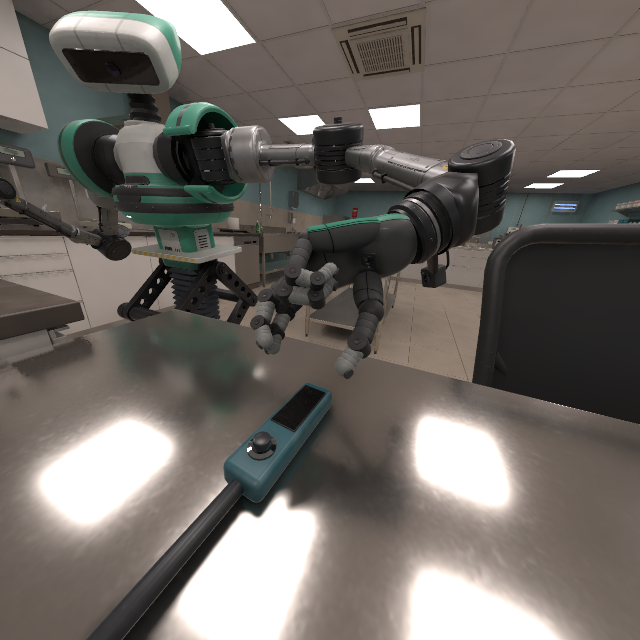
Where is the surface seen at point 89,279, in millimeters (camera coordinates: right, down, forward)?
(-1893, -333, 1919)

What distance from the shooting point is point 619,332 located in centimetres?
43.2

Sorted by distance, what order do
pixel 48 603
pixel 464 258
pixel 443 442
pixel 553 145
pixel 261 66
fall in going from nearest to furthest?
pixel 48 603
pixel 443 442
pixel 261 66
pixel 553 145
pixel 464 258

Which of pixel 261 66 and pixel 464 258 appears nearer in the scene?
pixel 261 66

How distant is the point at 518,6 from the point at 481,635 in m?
2.67

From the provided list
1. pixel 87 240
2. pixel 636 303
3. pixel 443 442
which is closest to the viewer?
pixel 443 442

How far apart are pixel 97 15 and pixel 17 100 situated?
211.7 cm

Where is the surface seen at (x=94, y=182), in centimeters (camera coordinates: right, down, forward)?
(-62.0, -37.8, 64.3)

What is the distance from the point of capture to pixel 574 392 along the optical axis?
0.46 meters

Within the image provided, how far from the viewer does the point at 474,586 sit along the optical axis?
0.13 m

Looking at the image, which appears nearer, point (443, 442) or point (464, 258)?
point (443, 442)

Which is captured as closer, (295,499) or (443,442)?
(295,499)

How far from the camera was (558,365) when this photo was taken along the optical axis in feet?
1.52

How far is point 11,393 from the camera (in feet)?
0.80

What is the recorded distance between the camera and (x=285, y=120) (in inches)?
122.92

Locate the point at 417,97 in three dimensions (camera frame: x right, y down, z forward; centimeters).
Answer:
(100.2, -228.7, 240.3)

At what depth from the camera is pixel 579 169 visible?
4.22m

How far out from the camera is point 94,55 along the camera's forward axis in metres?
0.47

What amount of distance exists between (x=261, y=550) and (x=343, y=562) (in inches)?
1.94

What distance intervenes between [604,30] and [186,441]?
3.10 m

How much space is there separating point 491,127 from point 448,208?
411.3cm

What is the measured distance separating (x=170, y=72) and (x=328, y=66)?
2.31 metres

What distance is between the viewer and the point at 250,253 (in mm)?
3707
